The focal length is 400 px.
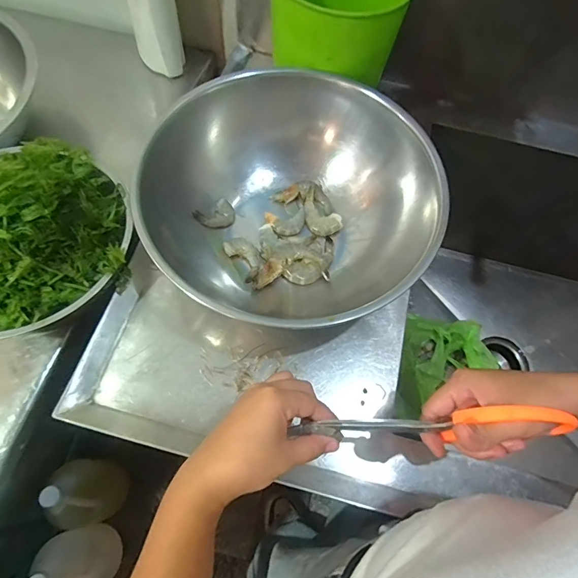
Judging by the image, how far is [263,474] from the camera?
272 mm

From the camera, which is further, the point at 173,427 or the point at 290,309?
the point at 290,309

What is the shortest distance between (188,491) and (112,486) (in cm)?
91.6

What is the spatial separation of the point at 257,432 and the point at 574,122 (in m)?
0.69

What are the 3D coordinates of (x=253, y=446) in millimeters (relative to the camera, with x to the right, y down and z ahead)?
(-24, 107, 269)

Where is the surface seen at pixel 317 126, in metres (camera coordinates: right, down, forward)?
(0.032, -0.183, 0.444)

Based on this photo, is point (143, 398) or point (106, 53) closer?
point (143, 398)

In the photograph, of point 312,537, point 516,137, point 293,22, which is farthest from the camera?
point 312,537

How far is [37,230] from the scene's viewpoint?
1.275 ft

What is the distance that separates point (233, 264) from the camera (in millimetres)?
475

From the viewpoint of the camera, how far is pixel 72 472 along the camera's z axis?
2.969 ft

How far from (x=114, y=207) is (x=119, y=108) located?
0.30 m

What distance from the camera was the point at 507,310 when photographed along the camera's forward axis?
0.83 metres

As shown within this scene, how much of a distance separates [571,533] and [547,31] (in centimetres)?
60.5

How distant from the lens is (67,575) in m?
0.85

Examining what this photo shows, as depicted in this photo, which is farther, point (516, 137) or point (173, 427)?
point (516, 137)

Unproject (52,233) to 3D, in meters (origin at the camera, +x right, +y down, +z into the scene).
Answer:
(-0.239, -0.056, 0.399)

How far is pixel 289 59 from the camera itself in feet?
1.58

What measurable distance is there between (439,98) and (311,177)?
0.877ft

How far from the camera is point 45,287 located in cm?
40.7

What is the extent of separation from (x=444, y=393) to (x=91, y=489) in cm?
94.7

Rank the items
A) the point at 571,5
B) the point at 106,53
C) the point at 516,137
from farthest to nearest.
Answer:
the point at 106,53, the point at 516,137, the point at 571,5

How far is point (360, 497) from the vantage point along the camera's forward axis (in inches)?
14.80
